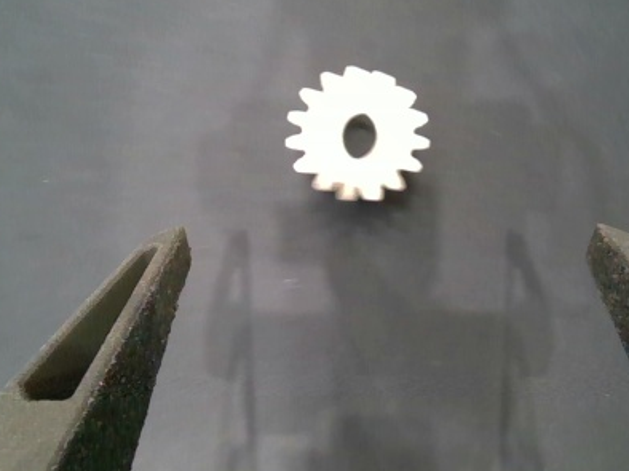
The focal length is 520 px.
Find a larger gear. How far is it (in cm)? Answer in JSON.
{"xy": [359, 94], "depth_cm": 16.6}
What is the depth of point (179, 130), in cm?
19.0
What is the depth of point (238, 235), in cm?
19.5
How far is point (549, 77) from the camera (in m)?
0.188
